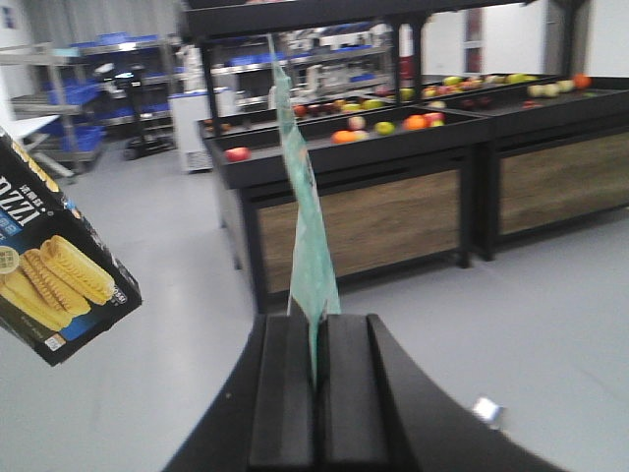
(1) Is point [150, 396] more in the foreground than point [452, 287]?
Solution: yes
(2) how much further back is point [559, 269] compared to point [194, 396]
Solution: 1.7 feet
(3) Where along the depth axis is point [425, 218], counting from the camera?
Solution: 7.1 feet
